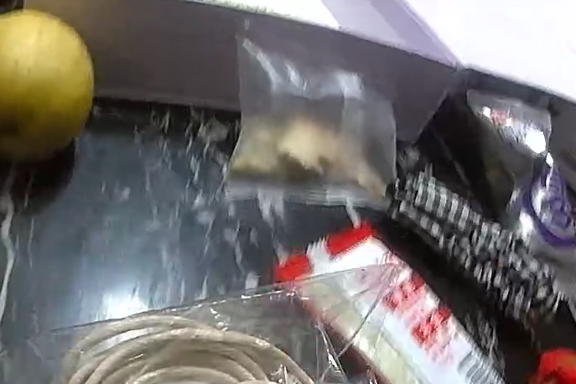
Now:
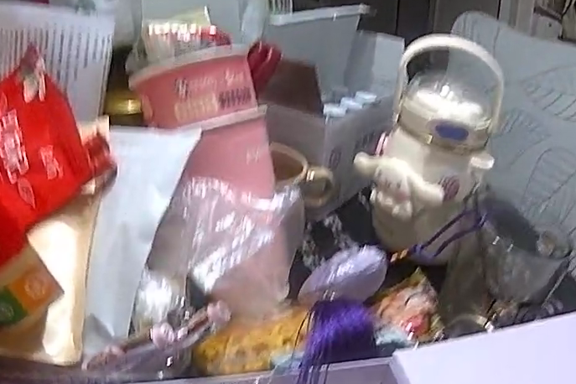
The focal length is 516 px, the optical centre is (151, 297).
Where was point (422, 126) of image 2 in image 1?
out of view
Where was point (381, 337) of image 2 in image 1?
out of view
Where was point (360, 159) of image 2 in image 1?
out of view
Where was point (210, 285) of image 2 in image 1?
out of view
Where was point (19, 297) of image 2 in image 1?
out of view
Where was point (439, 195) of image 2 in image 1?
out of view
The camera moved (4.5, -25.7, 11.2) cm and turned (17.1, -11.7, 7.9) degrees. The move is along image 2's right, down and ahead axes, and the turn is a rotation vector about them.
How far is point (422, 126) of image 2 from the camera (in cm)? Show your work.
Same point in image 1: out of view, so can't triangulate
Estimated depth ≈ 34.8 cm
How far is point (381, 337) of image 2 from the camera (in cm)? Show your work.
Same point in image 1: out of view, so can't triangulate
Estimated depth ≈ 28.0 cm
